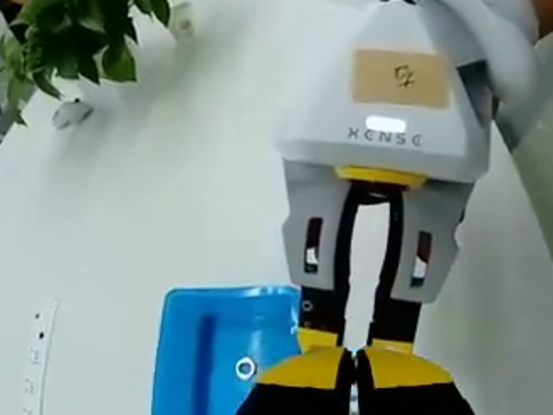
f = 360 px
Input: Estimate how far from the lens the surface at x=66, y=68 is. Use m. Round it. Leave out the unit.
Output: 0.46
Input: How much distance lies between the surface at x=91, y=404 and the surface at x=254, y=313, point to point? Use m. Round it. Leave out the unit.
Output: 0.22
Input: Would the surface at x=254, y=313 be farther from the viewpoint than the surface at x=252, y=234?
Output: no
Input: What's the 3D distance the surface at x=252, y=234 to the surface at x=66, y=68? Use m. Round it. Leave out the unit.
Output: 0.40
Input: Depth to the surface at x=538, y=180, please. Use m. Round it. Leave out the unit.
Output: 0.33
Input: Ranking the surface at x=91, y=404 and the surface at x=337, y=294 by distance from the camera, which comes out farther?
Output: surface at x=91, y=404
Input: Report the point-to-point distance between the surface at x=538, y=180 and the surface at x=337, y=294. Use m. Round it. Leave out the unit.
Output: 0.33
